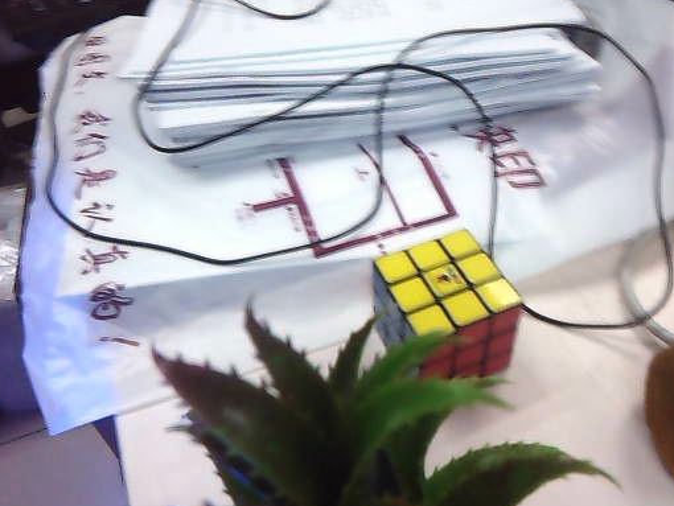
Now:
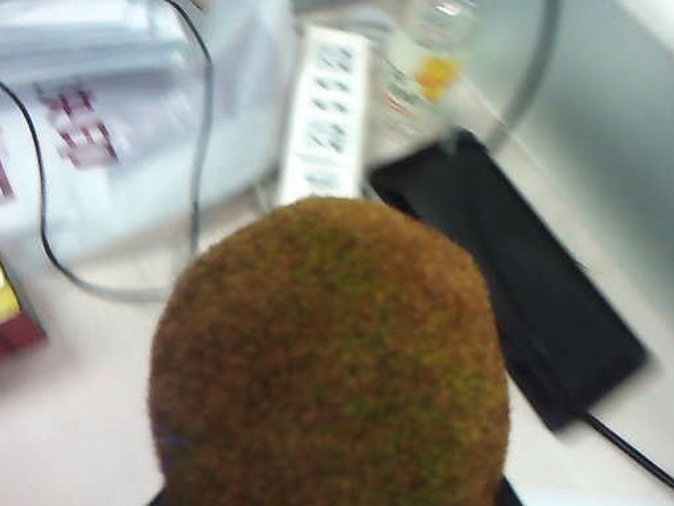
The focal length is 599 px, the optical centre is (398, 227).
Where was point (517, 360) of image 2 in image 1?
out of view
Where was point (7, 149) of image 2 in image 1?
[445, 171]
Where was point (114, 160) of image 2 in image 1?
[543, 185]
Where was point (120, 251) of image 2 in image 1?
[556, 280]
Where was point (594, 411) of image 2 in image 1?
out of view
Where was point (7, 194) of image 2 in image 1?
[451, 214]
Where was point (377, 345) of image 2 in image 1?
moved
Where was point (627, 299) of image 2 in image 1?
out of view
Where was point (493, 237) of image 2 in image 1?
out of view
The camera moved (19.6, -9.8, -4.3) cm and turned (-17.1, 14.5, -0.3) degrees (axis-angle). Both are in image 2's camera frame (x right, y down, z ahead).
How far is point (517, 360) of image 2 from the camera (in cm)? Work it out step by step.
Match in image 1: out of view, so can't triangulate
Depth ≈ 45.0 cm
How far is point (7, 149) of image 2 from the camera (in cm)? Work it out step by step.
Match in image 1: (445, 171)
Lens distortion: small
Corrected for the turn = (445, 171) rotated by (17.1, -14.5, 0.3) degrees = (290, -24)
Parallax in x = 290 − 7 = 283 px
Pixels from centre = 290 − 398 = -108 px
Depth = (focal length × move right − pixels from centre × move ahead) / parallax = (599 × 19.6 − (-108) × (-4.3)) / 283 = (11740.4 − 464.4) / 283 = 11276 / 283 = 39.8 cm
